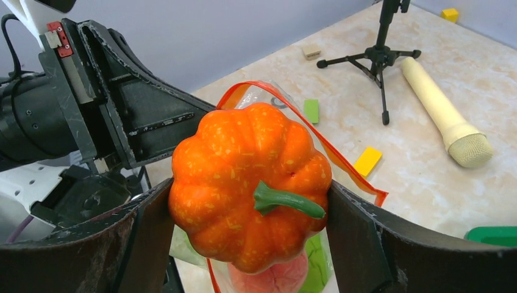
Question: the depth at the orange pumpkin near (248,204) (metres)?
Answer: 0.112 metres, roughly.

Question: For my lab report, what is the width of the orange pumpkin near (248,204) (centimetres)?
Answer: Just about 7.0 centimetres.

